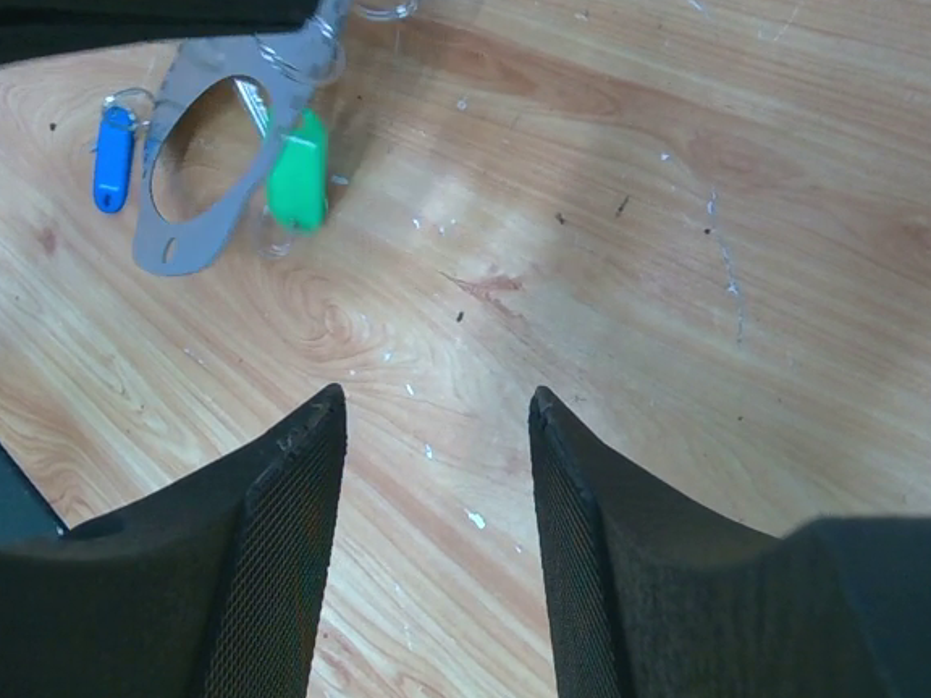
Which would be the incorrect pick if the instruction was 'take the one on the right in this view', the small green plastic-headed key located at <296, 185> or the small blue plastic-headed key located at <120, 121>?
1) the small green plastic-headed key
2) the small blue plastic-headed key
2) the small blue plastic-headed key

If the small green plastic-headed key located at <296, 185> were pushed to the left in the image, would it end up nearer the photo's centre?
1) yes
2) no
2) no

